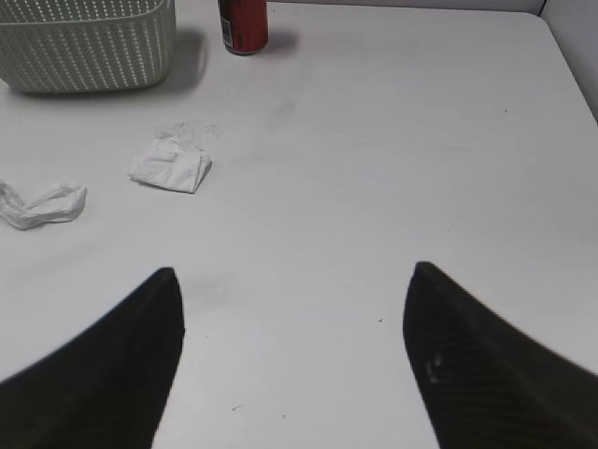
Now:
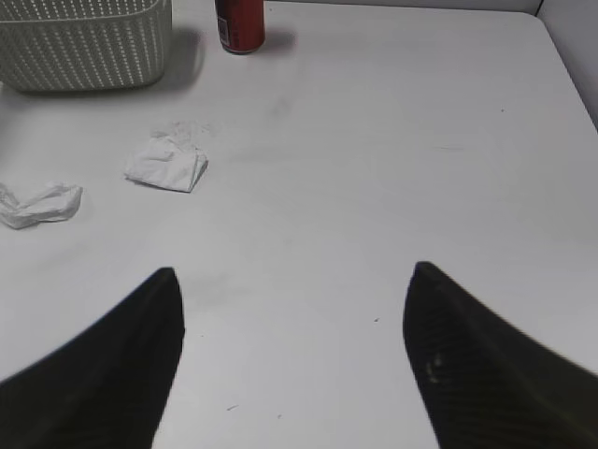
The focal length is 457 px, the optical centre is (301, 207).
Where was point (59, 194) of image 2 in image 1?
[64, 194]
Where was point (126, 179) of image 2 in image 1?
[130, 180]
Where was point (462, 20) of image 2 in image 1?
[466, 20]
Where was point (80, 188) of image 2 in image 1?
[85, 189]
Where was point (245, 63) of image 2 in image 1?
[248, 63]
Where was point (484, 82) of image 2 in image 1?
[487, 82]
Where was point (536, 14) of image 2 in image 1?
[539, 14]
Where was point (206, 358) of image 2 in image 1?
[211, 358]
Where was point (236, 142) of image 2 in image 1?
[240, 143]
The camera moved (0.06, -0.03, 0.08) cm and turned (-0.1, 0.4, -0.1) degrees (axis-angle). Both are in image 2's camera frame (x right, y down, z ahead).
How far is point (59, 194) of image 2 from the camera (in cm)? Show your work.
Match in image 1: (64, 194)
Lens distortion: small
Without the rotation = (64, 194) rotated by (0.1, -0.4, 0.1) degrees = (60, 193)
Parallax in x = 60 - 59 = 1 px, too small to triangulate
Estimated depth ≈ 40.4 cm
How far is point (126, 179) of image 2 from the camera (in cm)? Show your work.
Match in image 1: (130, 180)
Lens distortion: small
Without the rotation = (130, 180) rotated by (0.1, -0.4, 0.1) degrees = (126, 179)
Parallax in x = 126 - 126 = 0 px, too small to triangulate
Estimated depth ≈ 42.5 cm
